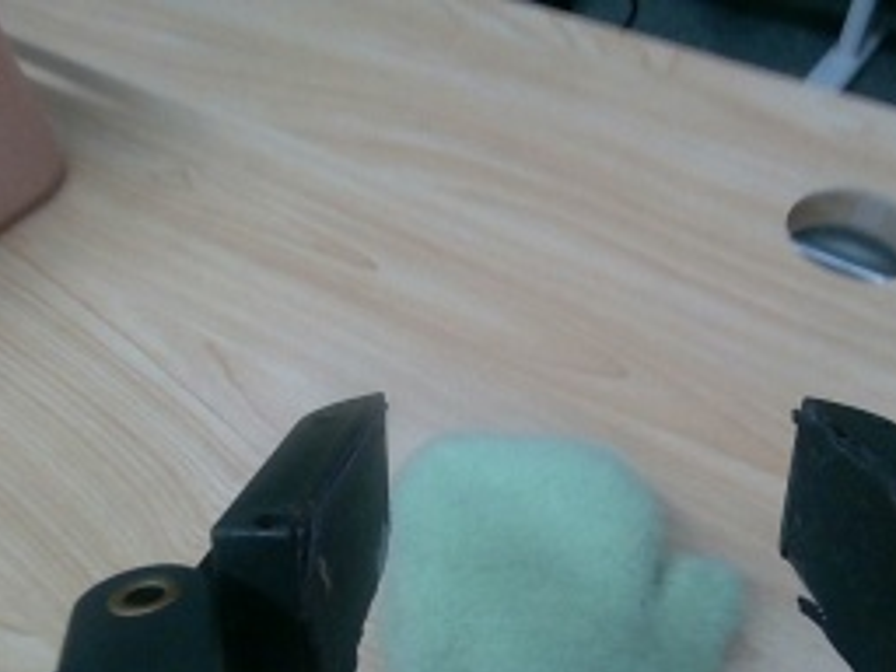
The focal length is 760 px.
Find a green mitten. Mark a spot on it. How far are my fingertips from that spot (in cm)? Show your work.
Where the fingertips would meet: at (573, 463), depth ≈ 11.2 cm
Green mitten: at (558, 631), depth ≈ 17.1 cm
Ahead = object depth - fingertip depth = 17.1 - 11.2 = 5.9 cm
Right of the fingertips ≈ 0.1 cm
Down from the fingertips ≈ 4.1 cm
Straight-line distance = √(ahead² + right² + down²) = √(5.9² + 0.1² + 4.1²) = 7.2 cm
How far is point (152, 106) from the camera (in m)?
0.335
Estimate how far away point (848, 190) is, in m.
0.291
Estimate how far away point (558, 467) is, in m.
0.190
